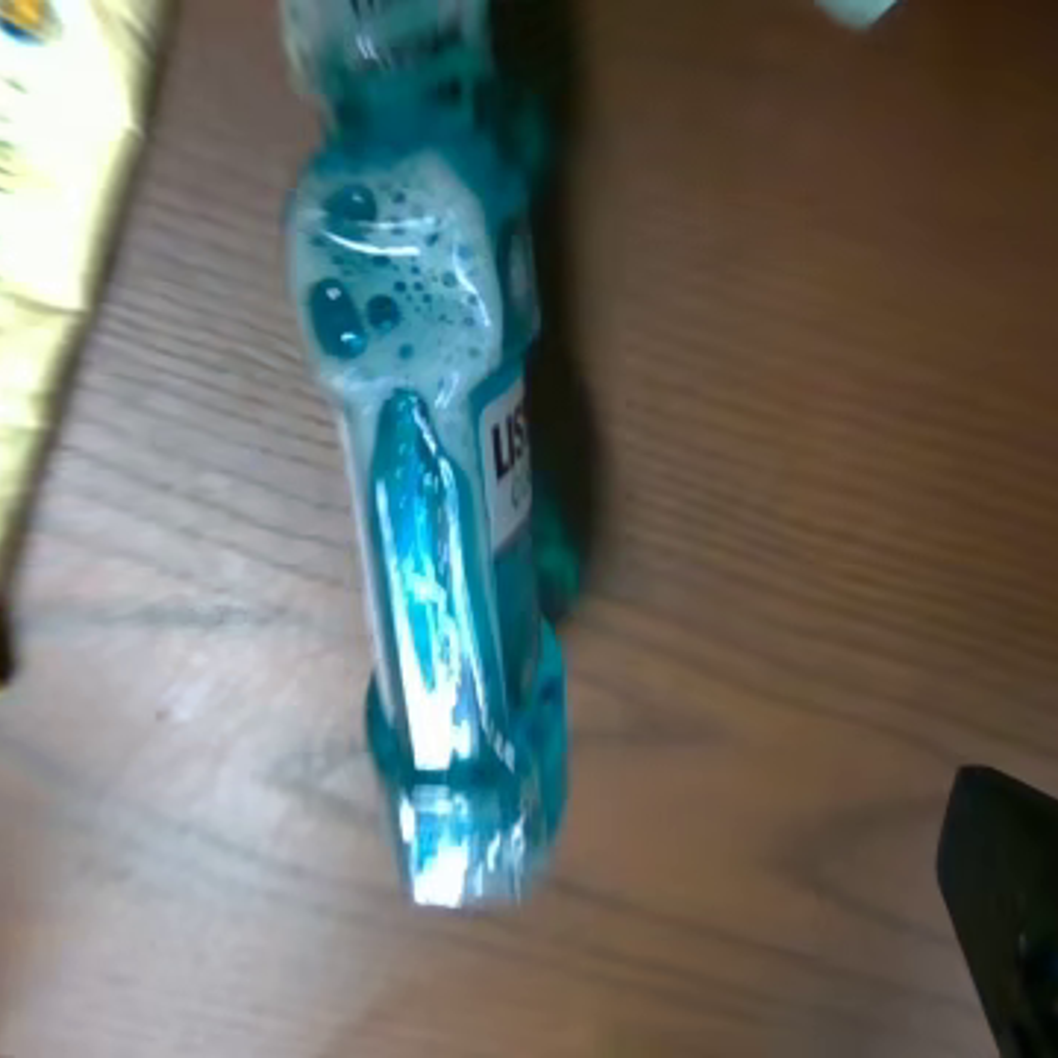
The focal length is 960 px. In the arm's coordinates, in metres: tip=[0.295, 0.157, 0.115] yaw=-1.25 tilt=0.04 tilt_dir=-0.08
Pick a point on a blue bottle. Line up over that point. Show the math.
Blue bottle: pixel (433, 556)
Where the gripper would land: (424, 584)
Gap right in the image ~ 0.002 m
Gap up in the image ~ 0.005 m
Image right, in the arm's axes = (cos(yaw), sin(yaw)) = (cos(-1.25), sin(-1.25)) = (0.315, -0.949)
Image up, in the arm's axes = (-sin(yaw), cos(yaw)) = (0.949, 0.315)
Move = gap right * image right + gap up * image up = 0.002 * (0.315, -0.949) + 0.005 * (0.949, 0.315) = (0.005, 0.000) m
New position = tip + move = (0.295, 0.157) + (0.005, 0.000) = (0.300, 0.157) m
Distance to move = sqrt(0.005**2 + 0.000**2) = 0.005 m
Lined up before the move (within 0.02 m)? 0.005 < 0.02, so yes
